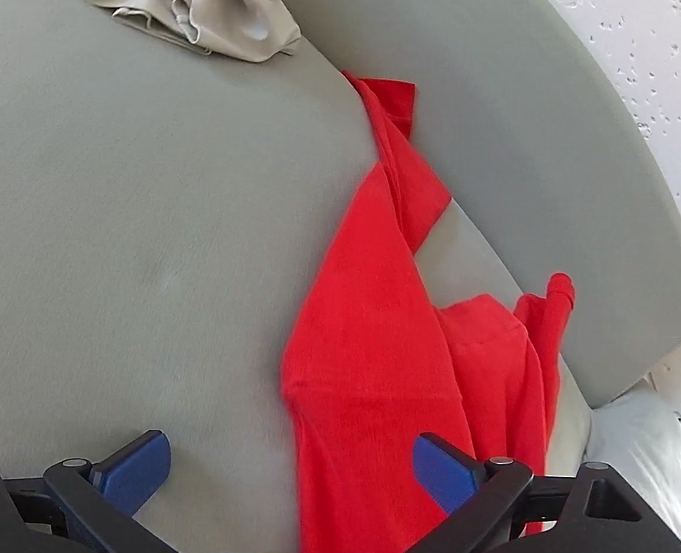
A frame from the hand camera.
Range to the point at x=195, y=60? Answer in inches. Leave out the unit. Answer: 10.3
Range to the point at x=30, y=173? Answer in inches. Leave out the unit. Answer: 5.7
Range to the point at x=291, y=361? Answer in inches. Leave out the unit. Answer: 7.4
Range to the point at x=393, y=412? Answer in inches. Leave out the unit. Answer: 7.4
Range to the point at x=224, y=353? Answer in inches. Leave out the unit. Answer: 6.8
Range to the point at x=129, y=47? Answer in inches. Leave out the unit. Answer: 8.8
